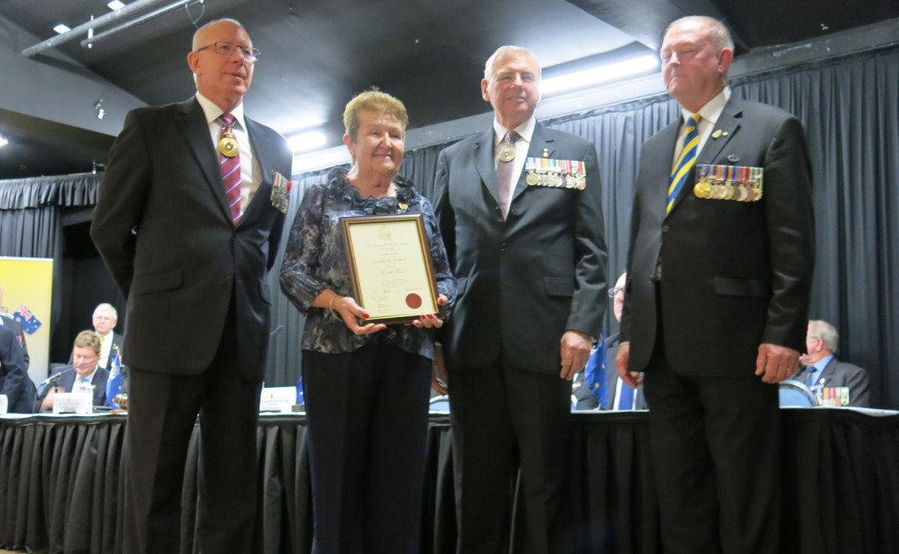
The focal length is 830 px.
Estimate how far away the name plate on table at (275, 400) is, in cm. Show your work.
Endpoints: (260, 399), (296, 399)
Real span ≈ 18.0 cm
Span in pixels = 296 - 260 = 36 px
Depth = focal length * real span / span in pixels = 830 * 18.0 / 36 = 415.0 cm
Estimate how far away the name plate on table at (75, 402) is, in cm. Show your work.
Endpoints: (53, 402), (92, 403)
Real span ≈ 20.4 cm
Span in pixels = sqrt((92 - 53)^2 + (403 - 402)^2) = 39 px
Depth = focal length * real span / span in pixels = 830 * 20.4 / 39 = 434.2 cm
